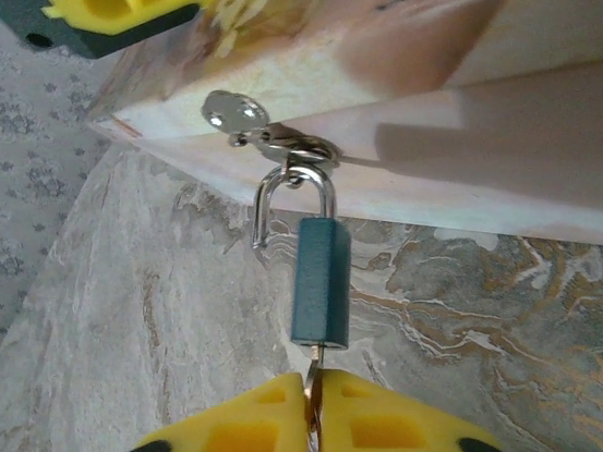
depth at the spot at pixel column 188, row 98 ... 10 centimetres
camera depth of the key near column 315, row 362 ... 9 centimetres
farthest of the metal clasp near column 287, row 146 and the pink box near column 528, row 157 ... the metal clasp
